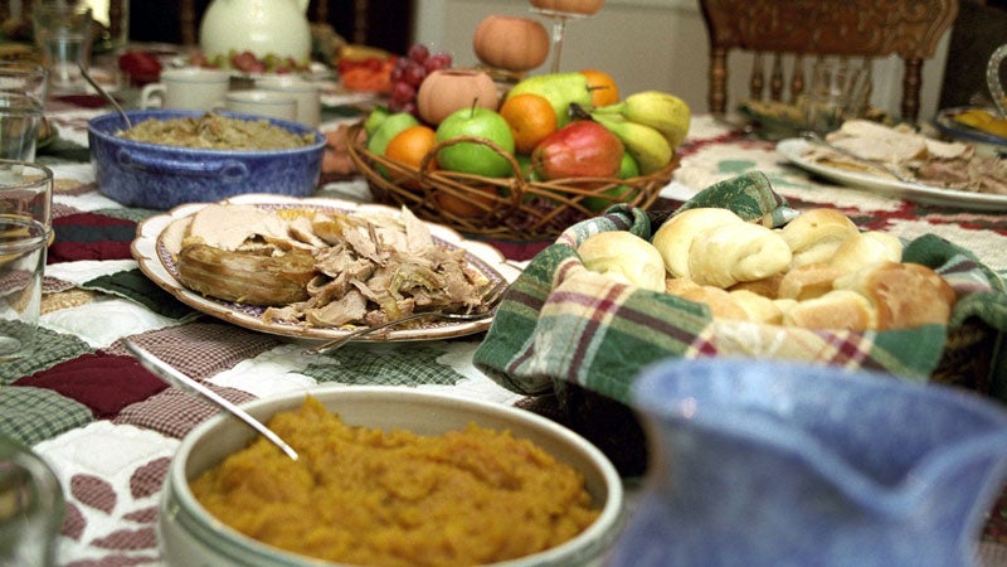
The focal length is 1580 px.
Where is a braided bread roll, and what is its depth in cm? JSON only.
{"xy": [736, 255], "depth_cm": 114.8}
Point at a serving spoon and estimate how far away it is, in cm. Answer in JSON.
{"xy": [203, 392], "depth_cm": 103.0}
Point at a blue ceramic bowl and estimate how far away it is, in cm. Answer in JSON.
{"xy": [195, 165], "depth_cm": 168.8}
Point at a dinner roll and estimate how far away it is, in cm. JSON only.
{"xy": [903, 294], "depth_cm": 105.6}
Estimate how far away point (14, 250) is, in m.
1.22
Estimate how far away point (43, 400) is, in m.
1.17
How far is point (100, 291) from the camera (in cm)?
141.2
